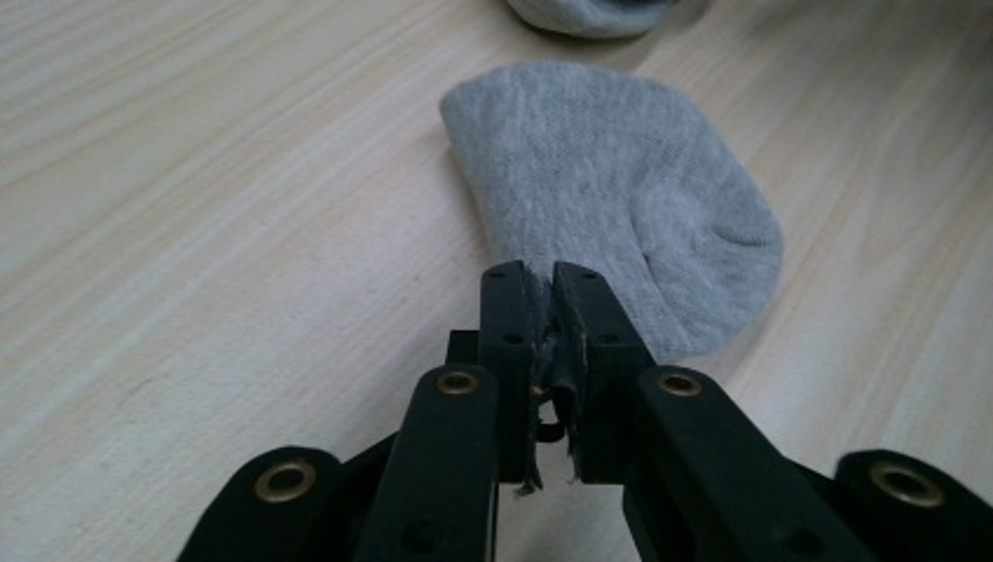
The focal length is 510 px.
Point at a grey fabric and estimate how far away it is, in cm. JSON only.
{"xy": [614, 193], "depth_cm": 11.0}
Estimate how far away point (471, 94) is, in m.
0.117
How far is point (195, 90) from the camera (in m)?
0.152
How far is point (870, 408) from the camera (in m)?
0.122
